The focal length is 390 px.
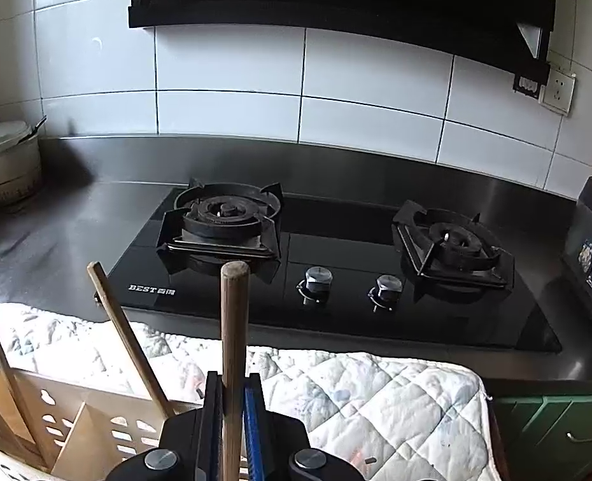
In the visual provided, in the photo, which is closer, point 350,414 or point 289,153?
point 350,414

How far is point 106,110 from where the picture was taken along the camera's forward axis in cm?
84.5

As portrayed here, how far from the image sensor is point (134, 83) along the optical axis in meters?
0.81

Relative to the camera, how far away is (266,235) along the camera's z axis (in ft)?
2.13

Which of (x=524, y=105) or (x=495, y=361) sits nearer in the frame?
(x=495, y=361)

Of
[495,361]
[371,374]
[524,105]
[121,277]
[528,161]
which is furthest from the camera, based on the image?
[528,161]

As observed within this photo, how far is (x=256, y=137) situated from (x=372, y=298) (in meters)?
0.48

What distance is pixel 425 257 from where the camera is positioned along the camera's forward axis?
65.6cm

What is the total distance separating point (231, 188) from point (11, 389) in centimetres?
61.1

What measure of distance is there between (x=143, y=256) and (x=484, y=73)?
827mm

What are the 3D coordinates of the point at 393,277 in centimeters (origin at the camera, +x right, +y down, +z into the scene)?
(15.2, 5.3, 59.3)

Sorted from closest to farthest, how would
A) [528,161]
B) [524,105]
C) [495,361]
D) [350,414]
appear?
[350,414], [495,361], [524,105], [528,161]

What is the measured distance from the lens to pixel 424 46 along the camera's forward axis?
27.48 inches

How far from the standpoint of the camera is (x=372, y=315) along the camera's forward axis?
0.56 meters

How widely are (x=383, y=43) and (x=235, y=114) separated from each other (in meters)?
0.37

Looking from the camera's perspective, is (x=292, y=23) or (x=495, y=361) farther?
(x=292, y=23)

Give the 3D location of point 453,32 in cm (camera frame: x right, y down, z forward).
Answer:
(33.8, -43.0, 67.9)

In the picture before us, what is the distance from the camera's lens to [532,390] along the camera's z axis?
0.48 metres

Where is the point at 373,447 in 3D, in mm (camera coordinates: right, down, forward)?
(82, 196, 339)

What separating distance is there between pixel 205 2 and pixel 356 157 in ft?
1.53

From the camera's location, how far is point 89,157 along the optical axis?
872mm

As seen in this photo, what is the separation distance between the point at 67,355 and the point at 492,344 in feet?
1.91

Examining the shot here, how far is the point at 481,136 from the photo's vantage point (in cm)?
85.0
